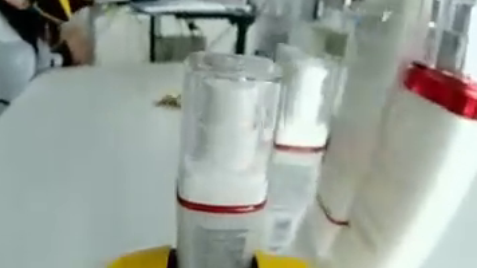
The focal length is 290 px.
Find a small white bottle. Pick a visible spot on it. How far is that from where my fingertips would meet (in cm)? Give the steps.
Where the fingertips would meet: at (238, 237), depth ≈ 12.8 cm
Small white bottle: at (212, 177), depth ≈ 8.6 cm
Ahead = object depth − fingertip depth = 8.6 − 12.8 = -4.2 cm
Right of the fingertips ≈ -1.2 cm
Down from the fingertips ≈ -3.8 cm
Total distance = √(ahead² + right² + down²) = √((-4.2)² + (-1.2)² + (-3.8)²) = 5.8 cm
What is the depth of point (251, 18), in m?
0.722
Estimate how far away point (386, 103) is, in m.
0.111
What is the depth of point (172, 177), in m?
0.229
